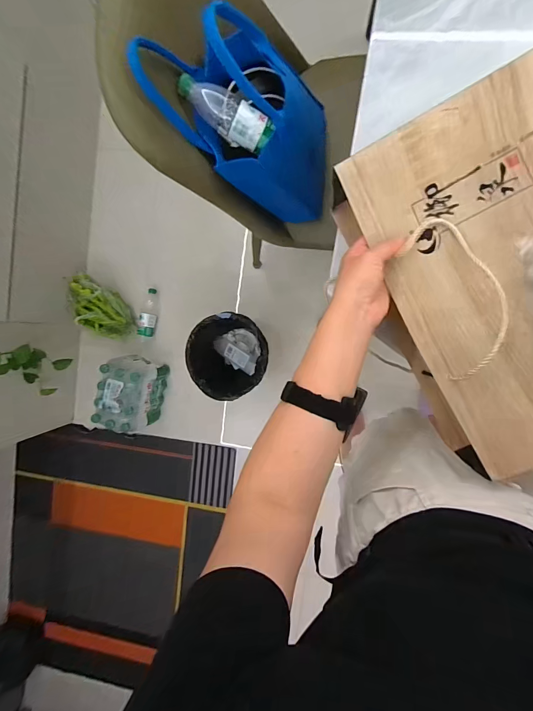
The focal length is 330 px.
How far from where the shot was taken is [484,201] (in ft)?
1.221

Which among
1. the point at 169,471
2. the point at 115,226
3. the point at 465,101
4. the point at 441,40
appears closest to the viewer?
the point at 465,101

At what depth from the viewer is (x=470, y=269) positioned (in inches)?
15.00

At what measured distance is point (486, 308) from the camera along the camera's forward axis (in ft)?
1.247

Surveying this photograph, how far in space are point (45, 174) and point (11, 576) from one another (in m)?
1.569

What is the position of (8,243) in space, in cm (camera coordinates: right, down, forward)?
(-84.8, -37.0, 109.2)

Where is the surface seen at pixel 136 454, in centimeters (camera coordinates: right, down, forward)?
(-56.9, 43.3, 145.4)

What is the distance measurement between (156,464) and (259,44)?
1.539 meters

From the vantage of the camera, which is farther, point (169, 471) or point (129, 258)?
point (169, 471)

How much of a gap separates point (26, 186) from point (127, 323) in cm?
56.2

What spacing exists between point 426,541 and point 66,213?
5.118ft

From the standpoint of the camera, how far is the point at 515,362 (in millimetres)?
375

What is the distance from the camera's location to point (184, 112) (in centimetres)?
57.9

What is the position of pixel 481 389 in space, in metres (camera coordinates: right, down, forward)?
(0.245, 0.038, 0.380)

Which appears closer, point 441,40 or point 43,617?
point 441,40

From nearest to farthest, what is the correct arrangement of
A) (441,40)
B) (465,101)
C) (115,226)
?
(465,101), (441,40), (115,226)

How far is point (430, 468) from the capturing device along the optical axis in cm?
43.3

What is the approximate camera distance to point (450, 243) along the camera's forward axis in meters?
0.381

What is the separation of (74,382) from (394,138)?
4.383 feet

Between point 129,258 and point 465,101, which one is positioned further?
point 129,258

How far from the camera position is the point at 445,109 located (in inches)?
14.04

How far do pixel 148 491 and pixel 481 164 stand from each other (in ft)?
5.496

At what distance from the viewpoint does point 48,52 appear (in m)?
1.162
